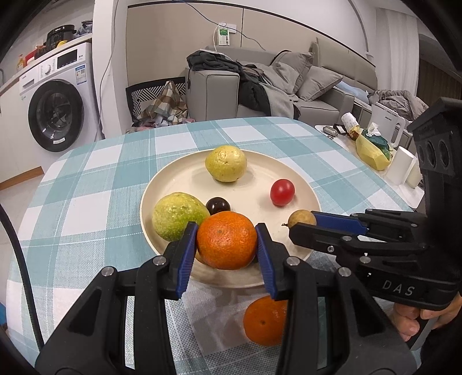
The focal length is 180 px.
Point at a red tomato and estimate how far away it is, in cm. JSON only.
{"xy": [283, 189], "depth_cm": 19.3}
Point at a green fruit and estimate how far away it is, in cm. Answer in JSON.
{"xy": [177, 208], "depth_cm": 13.8}
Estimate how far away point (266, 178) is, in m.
0.247
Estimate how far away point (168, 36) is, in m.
1.063
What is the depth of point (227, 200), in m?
0.213
